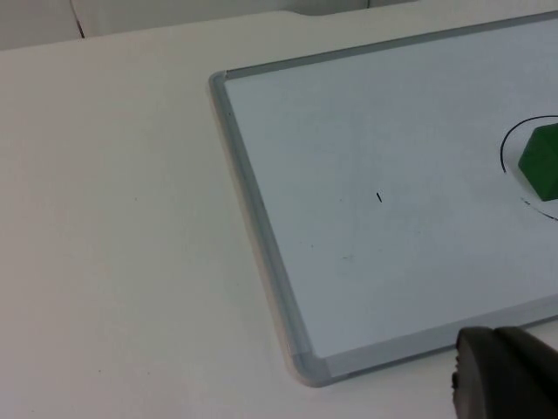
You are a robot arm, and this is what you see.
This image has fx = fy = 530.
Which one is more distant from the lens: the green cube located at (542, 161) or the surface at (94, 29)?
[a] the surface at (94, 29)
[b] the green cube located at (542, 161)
[a]
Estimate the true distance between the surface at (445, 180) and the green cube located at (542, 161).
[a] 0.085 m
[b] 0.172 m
[a]
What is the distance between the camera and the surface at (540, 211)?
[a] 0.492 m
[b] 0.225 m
[a]
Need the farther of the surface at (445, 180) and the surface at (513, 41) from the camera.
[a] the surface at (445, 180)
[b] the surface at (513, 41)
[b]
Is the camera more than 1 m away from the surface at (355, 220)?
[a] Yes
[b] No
[b]
